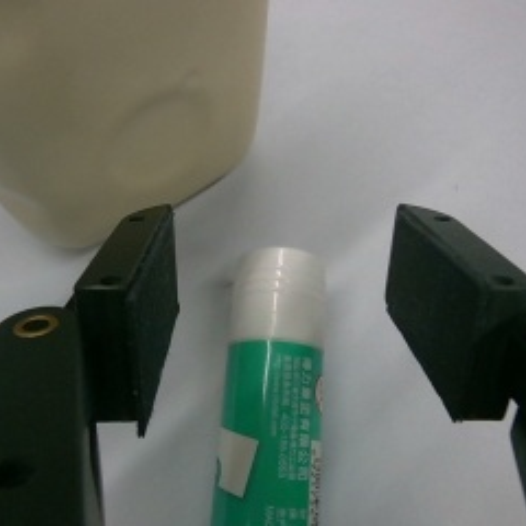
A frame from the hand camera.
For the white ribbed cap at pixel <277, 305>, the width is 2.4 cm.
